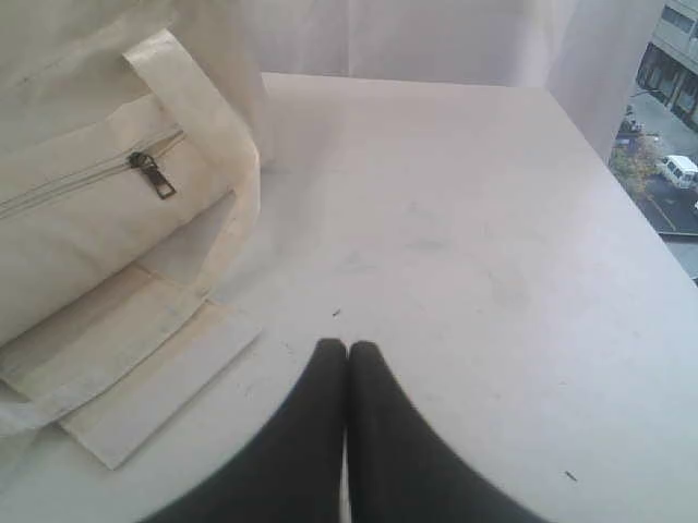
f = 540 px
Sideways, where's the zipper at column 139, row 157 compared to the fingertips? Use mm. That's 127 millimeters to the left.
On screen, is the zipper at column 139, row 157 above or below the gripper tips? The zipper at column 139, row 157 appears above the gripper tips in the photo.
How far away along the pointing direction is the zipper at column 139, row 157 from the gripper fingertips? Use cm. Looks like 23.3 centimeters.
